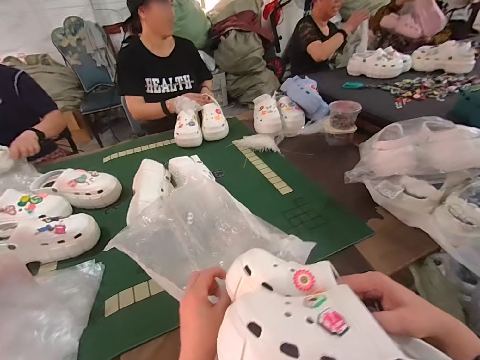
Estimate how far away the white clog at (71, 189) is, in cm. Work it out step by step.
Opposite edges: (32, 182), (121, 194)
Actual span ≈ 27.5 cm
Span in the image = sqrt((121 - 32)^2 + (194 - 182)^2) = 90 px
Focal length ≈ 250 px
Distance from the camera = focal length * actual span / span in the image = 250 * 27.5 / 90 = 76.4 cm
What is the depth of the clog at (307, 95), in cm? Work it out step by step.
Opposite edges: (289, 77), (325, 116)
Actual span ≈ 24.0 cm
Span in the image = sqrt((325 - 289)^2 + (116 - 77)^2) = 53 px
Distance from the camera = focal length * actual span / span in the image = 250 * 24.0 / 53 = 113.2 cm
